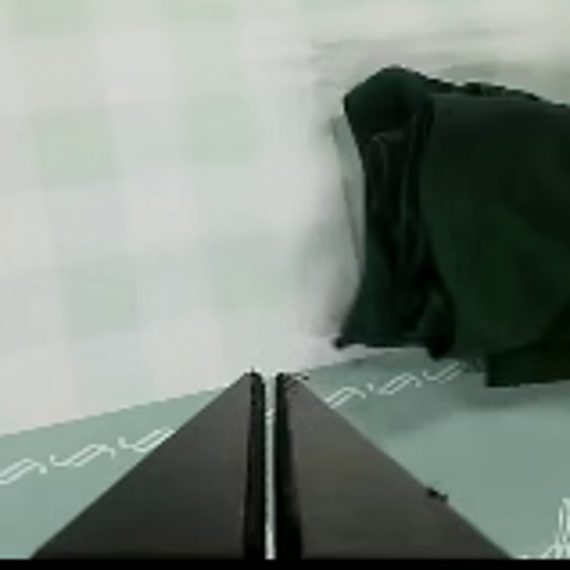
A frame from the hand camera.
How far does the camera sit from the spot at <249, 159>?
(1) 22.3 cm
(2) 46.8 cm
Answer: 2
Distance of the spot at <507, 202> from the lens?
(1) 77.7 cm
(2) 44.8 cm
Answer: 2
Tell me how far into the scene the spot at <288, 59> sits, measured from the camera.
(1) 47.8 cm
(2) 100.8 cm
(3) 22.6 cm
Answer: 1
camera to the spot at <16, 256> distance pls
(1) 87.2 cm
(2) 43.1 cm
(3) 176.3 cm
Answer: 2
Quick one: depth of the spot at <19, 123>?
(1) 12.6 cm
(2) 43.5 cm
(3) 23.4 cm
(4) 6.8 cm
Answer: 2
Is the spot at <112, 285> less than 20 cm out from the lens?
(1) Yes
(2) No
Answer: 2
